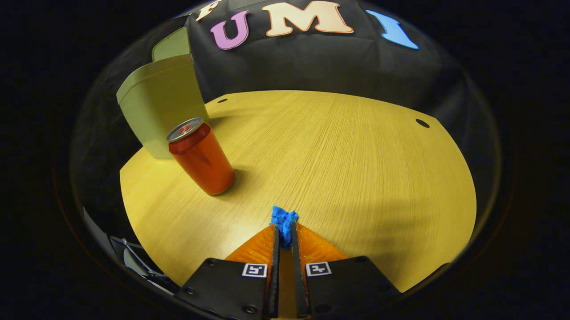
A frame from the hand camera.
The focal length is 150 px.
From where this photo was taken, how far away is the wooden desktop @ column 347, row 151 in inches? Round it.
Approximately 10 inches.
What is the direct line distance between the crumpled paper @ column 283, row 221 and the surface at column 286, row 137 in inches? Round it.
My estimate is 8 inches.
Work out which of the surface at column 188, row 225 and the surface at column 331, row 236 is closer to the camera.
The nearer one is the surface at column 331, row 236.
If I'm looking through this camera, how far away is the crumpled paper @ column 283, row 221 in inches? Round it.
Its depth is about 6 inches.
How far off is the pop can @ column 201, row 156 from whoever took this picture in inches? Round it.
About 6 inches.
